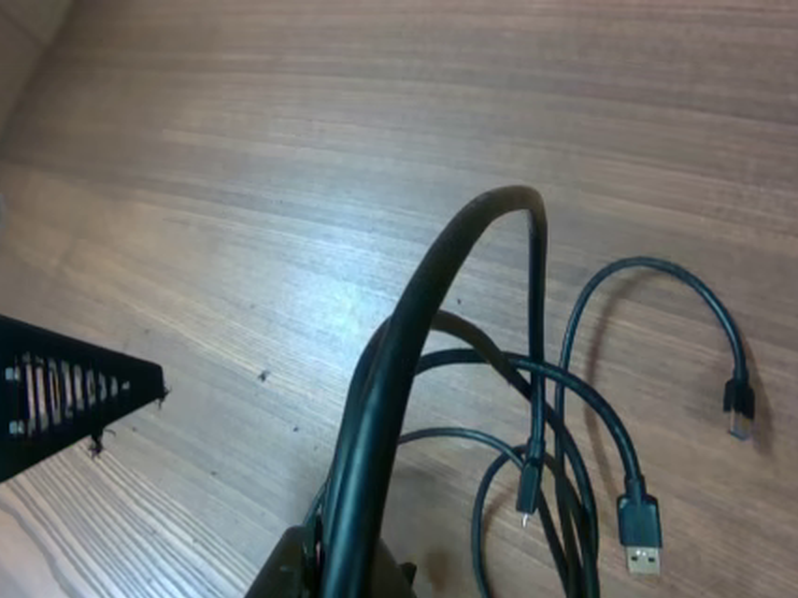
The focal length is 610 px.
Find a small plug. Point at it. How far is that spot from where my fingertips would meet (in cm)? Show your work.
Where the fingertips would meet: at (334, 558), depth ≈ 9.5 cm
Small plug: at (739, 391), depth ≈ 32.9 cm
Forward = object depth − fingertip depth = 32.9 − 9.5 = 23.4 cm
Right of the fingertips ≈ 22.1 cm
Down from the fingertips ≈ -0.4 cm
Total distance = √(forward² + right² + down²) = √(23.4² + 22.1² + (-0.4)²) = 32.2 cm
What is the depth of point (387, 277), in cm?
46.4
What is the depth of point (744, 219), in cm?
35.9
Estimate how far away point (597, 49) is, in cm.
43.6
